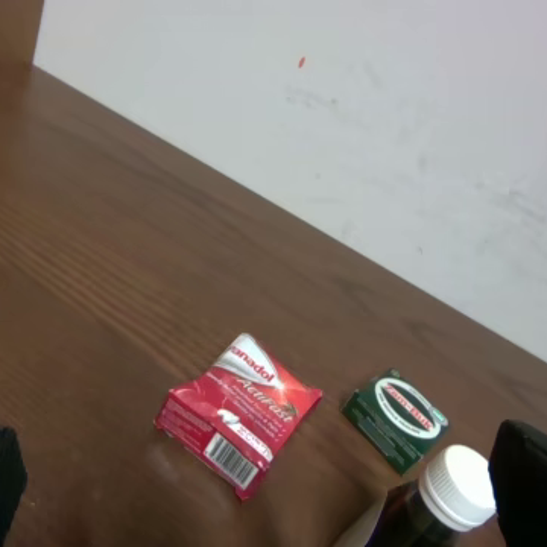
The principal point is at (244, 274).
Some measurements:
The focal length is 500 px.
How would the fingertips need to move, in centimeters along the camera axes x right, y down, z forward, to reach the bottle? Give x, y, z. (8.2, 6.3, 11.0)
